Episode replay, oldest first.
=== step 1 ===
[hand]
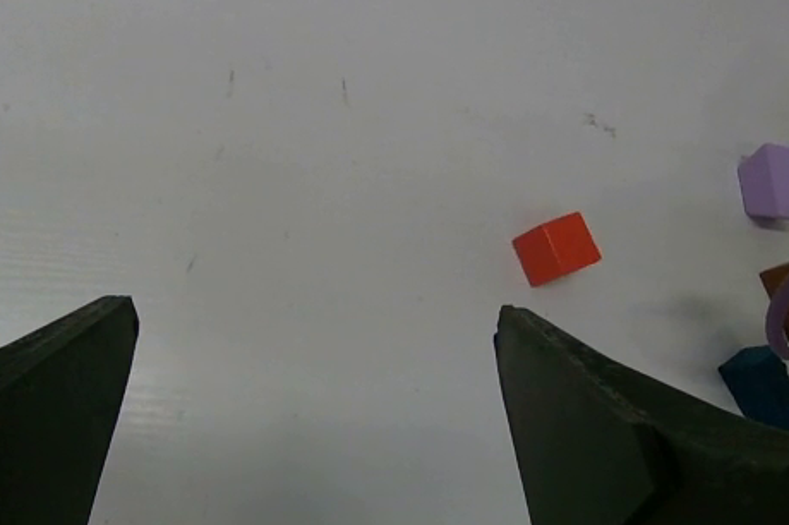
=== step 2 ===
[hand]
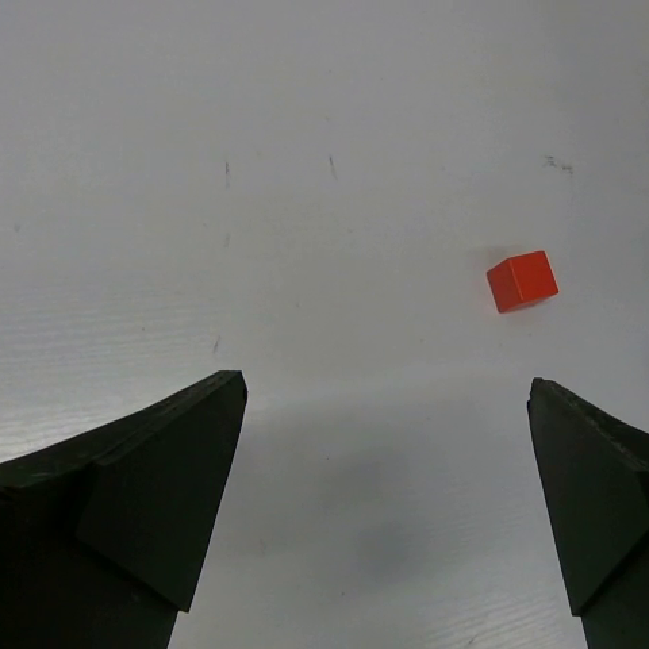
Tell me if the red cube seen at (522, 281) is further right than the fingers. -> Yes
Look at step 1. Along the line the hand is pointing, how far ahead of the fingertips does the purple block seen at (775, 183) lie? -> 228 millimeters
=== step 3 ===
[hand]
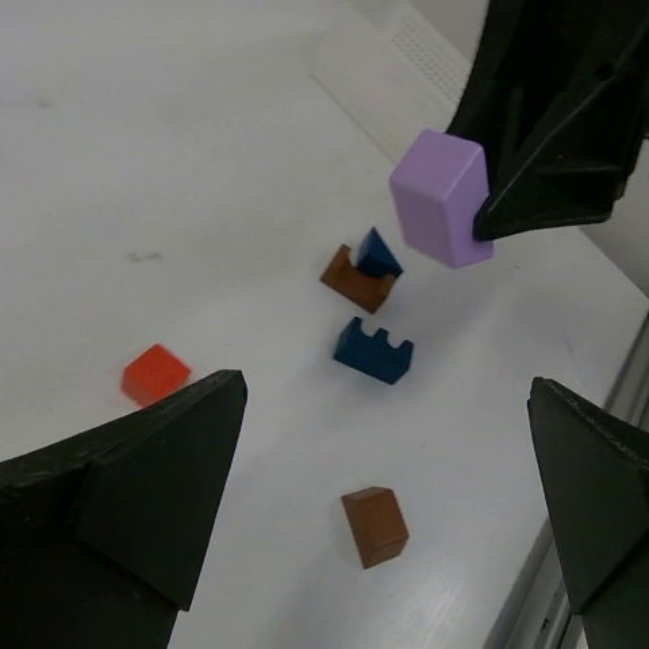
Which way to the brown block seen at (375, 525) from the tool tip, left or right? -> Left
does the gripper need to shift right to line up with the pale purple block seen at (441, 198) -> Yes
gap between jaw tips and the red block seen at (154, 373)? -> 240 millimeters
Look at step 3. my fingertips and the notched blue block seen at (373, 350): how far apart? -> 285 millimeters
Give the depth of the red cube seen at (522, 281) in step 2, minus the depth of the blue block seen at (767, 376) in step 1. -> -56 millimeters
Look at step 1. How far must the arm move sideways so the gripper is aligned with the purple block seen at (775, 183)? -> Right by 291 millimeters
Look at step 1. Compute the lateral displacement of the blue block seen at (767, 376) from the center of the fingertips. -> Right by 253 millimeters
